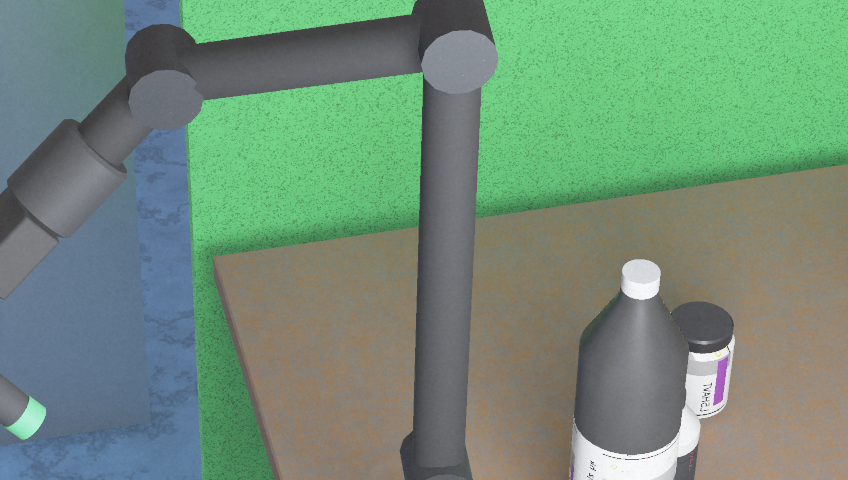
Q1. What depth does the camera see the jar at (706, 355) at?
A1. 2.28 meters

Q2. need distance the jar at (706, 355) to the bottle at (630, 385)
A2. 0.27 meters

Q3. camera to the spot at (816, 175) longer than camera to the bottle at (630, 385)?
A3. yes

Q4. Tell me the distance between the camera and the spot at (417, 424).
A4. 2.00 meters

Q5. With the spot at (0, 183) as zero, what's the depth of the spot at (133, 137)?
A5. -1.50 meters

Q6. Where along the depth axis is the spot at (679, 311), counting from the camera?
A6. 2.31 meters

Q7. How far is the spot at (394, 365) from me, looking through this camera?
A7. 2.38 meters

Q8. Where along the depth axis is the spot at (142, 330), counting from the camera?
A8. 3.57 meters

